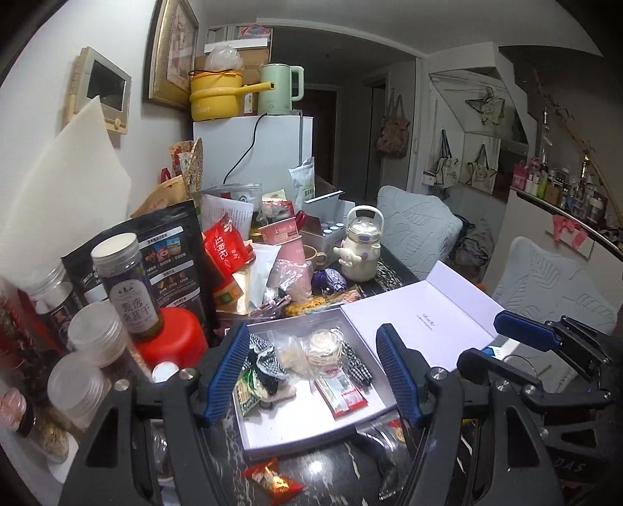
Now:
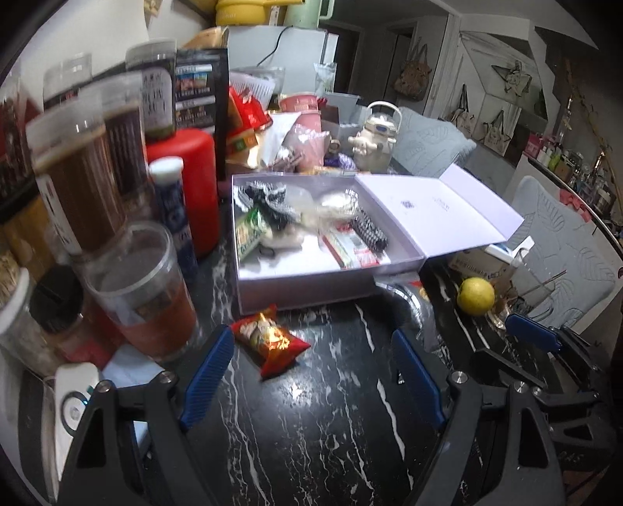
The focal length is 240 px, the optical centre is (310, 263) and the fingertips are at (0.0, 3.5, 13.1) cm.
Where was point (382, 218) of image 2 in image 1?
[366, 355]
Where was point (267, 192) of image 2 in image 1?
[259, 353]
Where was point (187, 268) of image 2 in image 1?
[202, 427]
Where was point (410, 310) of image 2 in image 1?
[385, 453]
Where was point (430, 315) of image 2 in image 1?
[404, 453]
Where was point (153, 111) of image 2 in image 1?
[138, 317]
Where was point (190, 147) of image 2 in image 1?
[182, 344]
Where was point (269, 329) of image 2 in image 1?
[273, 478]
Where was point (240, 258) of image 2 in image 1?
[243, 414]
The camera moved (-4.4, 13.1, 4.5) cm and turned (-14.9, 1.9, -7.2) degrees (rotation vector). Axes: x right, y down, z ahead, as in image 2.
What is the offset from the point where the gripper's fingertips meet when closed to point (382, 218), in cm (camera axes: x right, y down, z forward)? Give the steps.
Same point in image 1: (366, 355)
Lens distortion: too large to triangulate
Estimated depth ≈ 35.2 cm
Right of the camera ≈ 11.1 cm
Down from the camera ≈ -6.8 cm
From the fingertips = (right, down, depth) - fingertips = (11.1, -6.8, 35.2) - (0.0, 3.5, 13.1) = (11.1, -10.3, 22.1) cm
Is that point where the fingertips would close? no
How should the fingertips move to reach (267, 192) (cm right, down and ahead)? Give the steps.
Same point in image 1: (259, 353)
Lens distortion: too large to triangulate
Estimated depth ≈ 31.6 cm
Right of the camera ≈ -5.9 cm
Down from the camera ≈ -9.8 cm
From the fingertips = (right, down, depth) - fingertips = (-5.9, -9.8, 31.6) - (0.0, 3.5, 13.1) = (-5.9, -13.3, 18.5) cm
Is that point where the fingertips would close? no
